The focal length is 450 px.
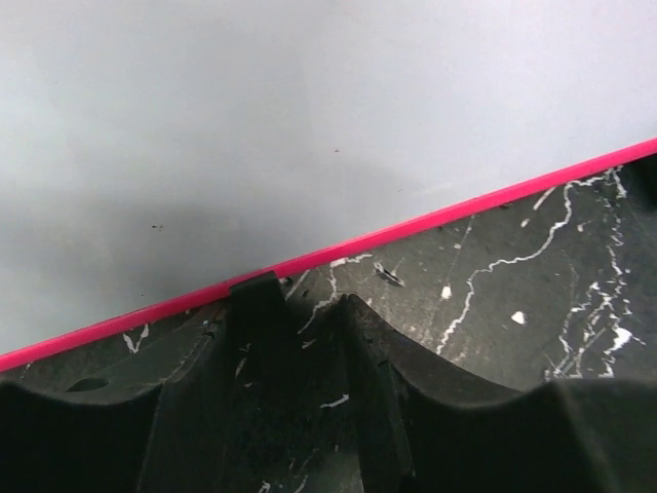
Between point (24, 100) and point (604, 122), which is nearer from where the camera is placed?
point (24, 100)

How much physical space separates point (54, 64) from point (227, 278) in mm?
89

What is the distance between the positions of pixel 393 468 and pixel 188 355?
47mm

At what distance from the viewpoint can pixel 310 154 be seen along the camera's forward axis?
0.147 m

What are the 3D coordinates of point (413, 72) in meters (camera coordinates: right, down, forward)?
(0.028, -0.058, 0.150)

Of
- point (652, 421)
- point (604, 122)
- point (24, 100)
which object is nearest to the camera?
point (652, 421)

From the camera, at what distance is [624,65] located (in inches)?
6.26

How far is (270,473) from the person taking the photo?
0.144 meters

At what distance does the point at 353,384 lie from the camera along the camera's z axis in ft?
0.333

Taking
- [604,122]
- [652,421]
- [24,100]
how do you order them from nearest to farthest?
1. [652,421]
2. [24,100]
3. [604,122]

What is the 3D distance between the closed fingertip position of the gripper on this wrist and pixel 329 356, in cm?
2.3

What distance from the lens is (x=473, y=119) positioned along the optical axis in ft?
0.505

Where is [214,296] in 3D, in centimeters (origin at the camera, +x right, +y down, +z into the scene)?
(-3.9, 1.7, 14.7)

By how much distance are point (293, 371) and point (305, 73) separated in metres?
0.099

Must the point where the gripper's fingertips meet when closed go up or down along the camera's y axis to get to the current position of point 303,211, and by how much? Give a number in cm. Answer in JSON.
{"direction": "up", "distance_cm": 3.1}

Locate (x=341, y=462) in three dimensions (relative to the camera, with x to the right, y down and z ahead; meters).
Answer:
(0.004, 0.072, 0.147)

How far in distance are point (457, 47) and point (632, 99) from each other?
64 mm

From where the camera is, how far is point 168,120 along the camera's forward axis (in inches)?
5.56

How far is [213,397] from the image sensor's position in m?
0.096

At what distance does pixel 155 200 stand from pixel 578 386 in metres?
0.133

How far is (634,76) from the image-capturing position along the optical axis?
159mm

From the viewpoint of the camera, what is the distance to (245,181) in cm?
14.5

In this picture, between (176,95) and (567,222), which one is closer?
(176,95)

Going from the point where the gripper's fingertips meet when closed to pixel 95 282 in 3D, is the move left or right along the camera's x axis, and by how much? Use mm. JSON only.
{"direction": "left", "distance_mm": 63}

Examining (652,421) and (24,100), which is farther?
(24,100)

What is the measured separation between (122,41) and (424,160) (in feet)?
0.349

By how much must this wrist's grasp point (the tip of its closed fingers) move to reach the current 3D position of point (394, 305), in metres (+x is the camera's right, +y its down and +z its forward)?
(0.036, 0.001, 0.006)
